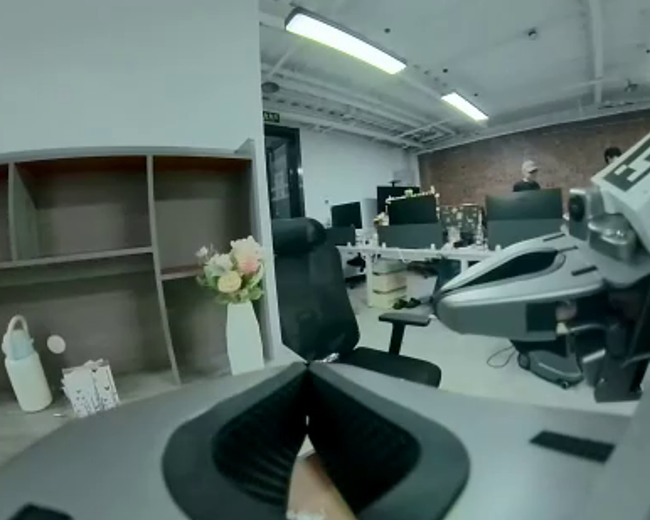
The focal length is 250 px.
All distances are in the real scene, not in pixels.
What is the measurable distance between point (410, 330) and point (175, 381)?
230.1 cm

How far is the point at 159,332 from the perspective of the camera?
59.9cm

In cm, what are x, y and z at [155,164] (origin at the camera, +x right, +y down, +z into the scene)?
(-40.6, -22.8, 50.4)

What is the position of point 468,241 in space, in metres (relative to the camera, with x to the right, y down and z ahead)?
(1.350, -0.155, 2.231)

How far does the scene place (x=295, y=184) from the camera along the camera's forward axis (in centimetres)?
374.6

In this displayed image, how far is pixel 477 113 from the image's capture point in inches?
121.28

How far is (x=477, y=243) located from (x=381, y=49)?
187.4 cm

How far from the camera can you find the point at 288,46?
1925mm

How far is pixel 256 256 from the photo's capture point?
49.9 cm

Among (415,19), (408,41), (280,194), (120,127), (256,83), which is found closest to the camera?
(120,127)

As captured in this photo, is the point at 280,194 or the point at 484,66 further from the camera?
the point at 280,194

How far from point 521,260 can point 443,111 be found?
15.337 feet

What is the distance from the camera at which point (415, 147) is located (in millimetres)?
5048

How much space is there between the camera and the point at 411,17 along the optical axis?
1659 mm

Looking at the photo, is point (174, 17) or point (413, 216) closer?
point (174, 17)

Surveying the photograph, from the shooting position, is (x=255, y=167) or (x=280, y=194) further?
(x=280, y=194)

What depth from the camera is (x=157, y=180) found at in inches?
22.01

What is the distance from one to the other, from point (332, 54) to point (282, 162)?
6.260ft

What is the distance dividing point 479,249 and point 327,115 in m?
2.984

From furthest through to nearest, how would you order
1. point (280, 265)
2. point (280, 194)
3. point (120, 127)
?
point (280, 194), point (280, 265), point (120, 127)

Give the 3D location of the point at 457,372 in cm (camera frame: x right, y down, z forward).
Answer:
(95.0, 81.6, 167.5)

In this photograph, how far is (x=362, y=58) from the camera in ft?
5.662

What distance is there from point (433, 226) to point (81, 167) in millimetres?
2504
